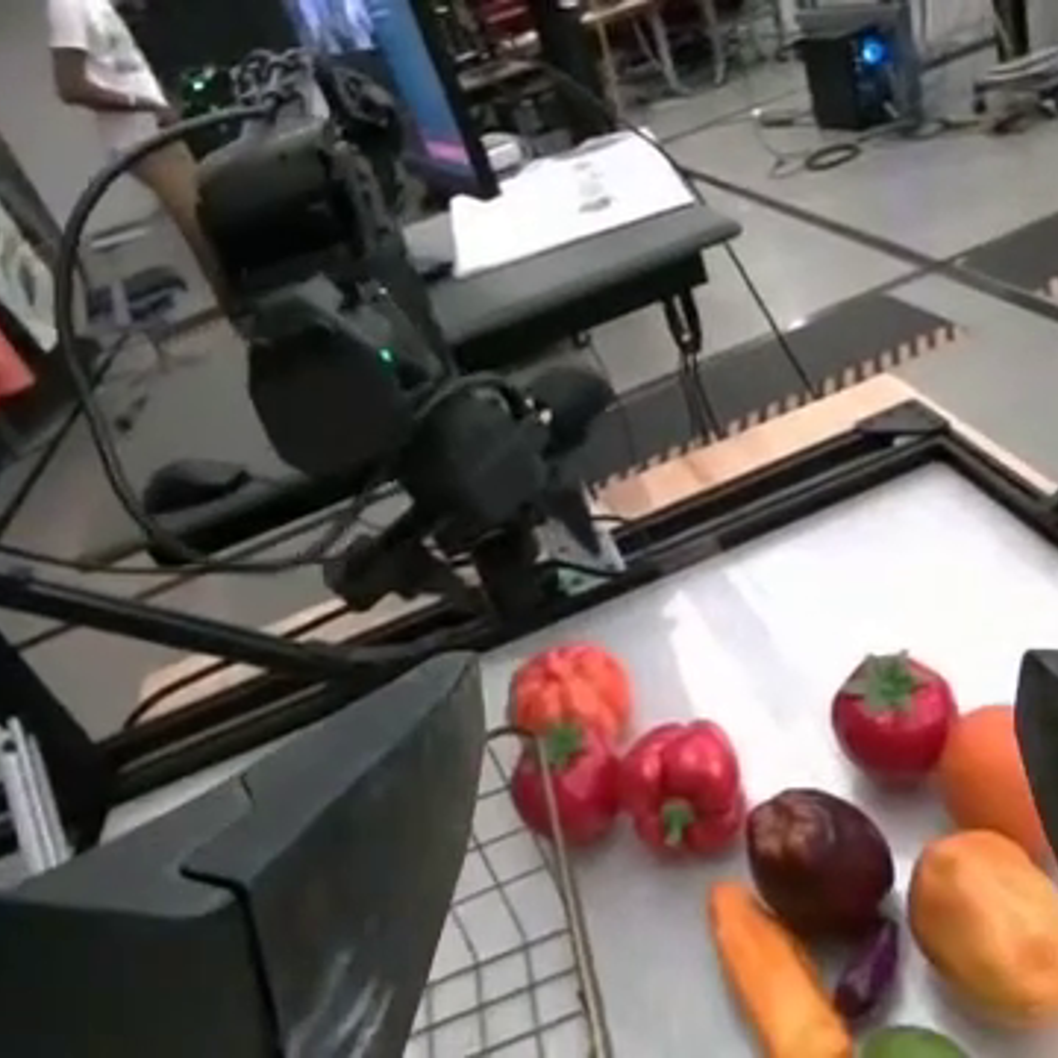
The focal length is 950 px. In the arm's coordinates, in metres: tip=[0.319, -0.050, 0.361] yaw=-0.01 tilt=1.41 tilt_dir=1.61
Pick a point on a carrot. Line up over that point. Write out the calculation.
Carrot: at (786, 1003)
Spot straight below the gripper: below the picture
Gap right in the picture: about -0.052 m
Gap up in the picture: about 0.181 m
Picture right, in the arm's axes = (cos(yaw), sin(yaw)) = (cos(-0.01), sin(-0.01)) = (1.000, -0.010)
Picture up, in the arm's axes = (-sin(yaw), cos(yaw)) = (0.010, 1.000)
Move = gap right * picture right + gap up * picture up = -0.052 * (1.000, -0.010) + 0.181 * (0.010, 1.000) = (-0.050, 0.182) m
Goal = tip + move = (0.319, -0.050) + (-0.050, 0.182) = (0.269, 0.132) m
Distance to move = sqrt((-0.050)^2 + 0.182^2) = 0.189 m
Already lined up (within 0.02 m)? 0.189 >= 0.02, so no
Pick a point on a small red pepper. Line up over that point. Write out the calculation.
Small red pepper: at (683, 789)
Spot straight below the gripper: below the picture
Gap right in the picture: about -0.092 m
Gap up in the picture: about 0.303 m
Picture right, in the arm's axes = (cos(yaw), sin(yaw)) = (cos(-0.01), sin(-0.01)) = (1.000, -0.010)
Picture up, in the arm's axes = (-sin(yaw), cos(yaw)) = (0.010, 1.000)
Move = gap right * picture right + gap up * picture up = -0.092 * (1.000, -0.010) + 0.303 * (0.010, 1.000) = (-0.089, 0.304) m
Goal = tip + move = (0.319, -0.050) + (-0.089, 0.304) = (0.230, 0.254) m
Distance to move = sqrt((-0.089)^2 + 0.304^2) = 0.317 m
Already lined up (within 0.02 m)? 0.317 >= 0.02, so no
